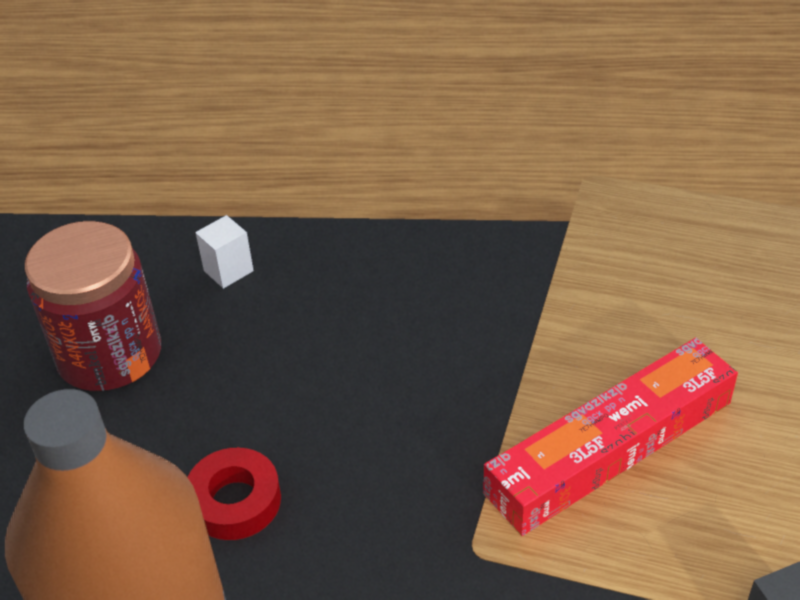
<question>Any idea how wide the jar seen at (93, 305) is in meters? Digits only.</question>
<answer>0.080</answer>
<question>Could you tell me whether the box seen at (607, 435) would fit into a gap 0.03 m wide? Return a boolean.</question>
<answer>False</answer>
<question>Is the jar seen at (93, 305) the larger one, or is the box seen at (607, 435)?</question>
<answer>box</answer>
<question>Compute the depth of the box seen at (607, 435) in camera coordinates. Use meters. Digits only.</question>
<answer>0.809</answer>
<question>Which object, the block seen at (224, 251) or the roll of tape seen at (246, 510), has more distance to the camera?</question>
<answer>block</answer>
